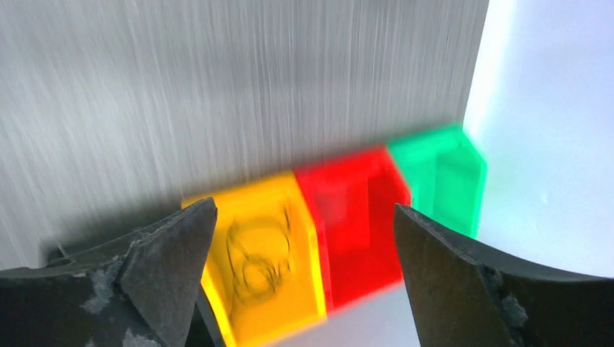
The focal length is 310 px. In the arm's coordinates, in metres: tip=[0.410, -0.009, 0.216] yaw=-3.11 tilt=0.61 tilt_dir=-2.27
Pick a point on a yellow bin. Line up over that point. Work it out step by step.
Yellow bin: at (261, 282)
Where the gripper would land: (220, 111)
Error right in the image ≈ 0.023 m
Error up in the image ≈ -0.226 m
Image right, in the arm's axes = (cos(yaw), sin(yaw)) = (cos(-3.11), sin(-3.11)) = (-1.000, -0.032)
Image up, in the arm's axes = (-sin(yaw), cos(yaw)) = (0.032, -1.000)
Move = error right * image right + error up * image up = 0.023 * (-1.000, -0.032) + (-0.226) * (0.032, -1.000) = (-0.030, 0.225) m
Goal = tip + move = (0.410, -0.009) + (-0.030, 0.225) = (0.380, 0.216) m
Distance to move = sqrt((-0.030)^2 + 0.225^2) = 0.227 m
Already lined up (within 0.02 m)? 0.227 >= 0.02, so no
